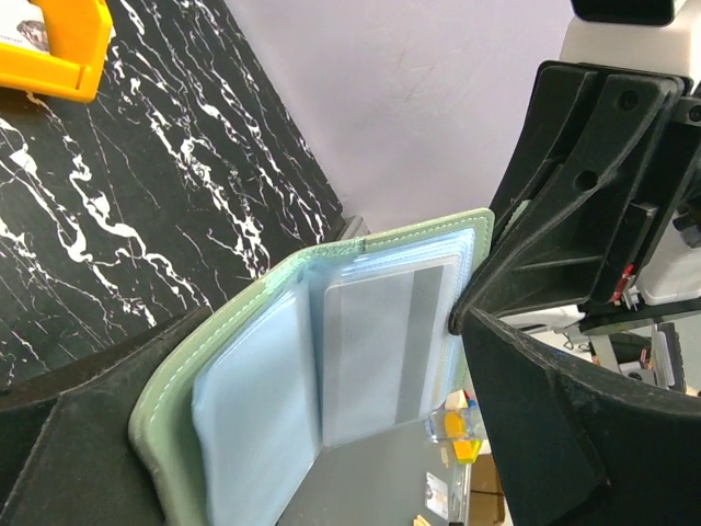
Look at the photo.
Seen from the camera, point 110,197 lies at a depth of 37.6 centimeters.
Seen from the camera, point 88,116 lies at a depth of 38.0 centimeters.
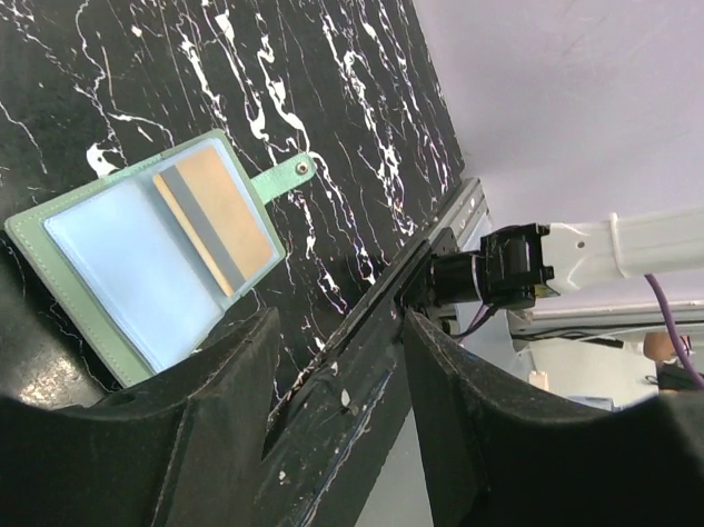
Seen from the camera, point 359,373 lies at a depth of 40.4 centimeters.
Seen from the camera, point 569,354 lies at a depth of 316.0 centimeters.
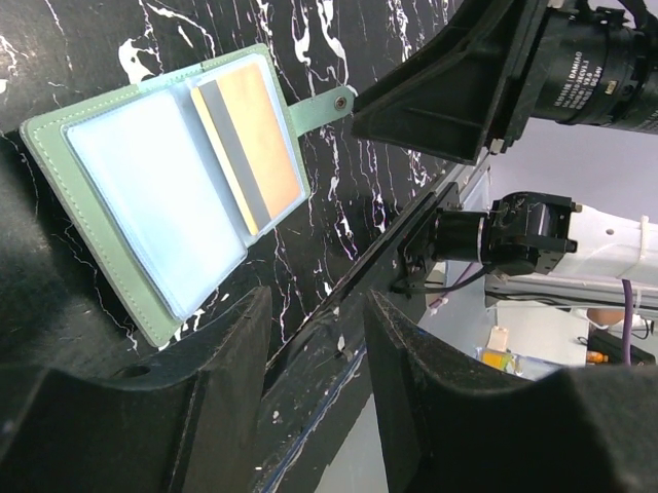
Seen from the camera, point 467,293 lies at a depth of 68.4 centimeters.
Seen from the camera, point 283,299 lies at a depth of 28.2 centimeters.
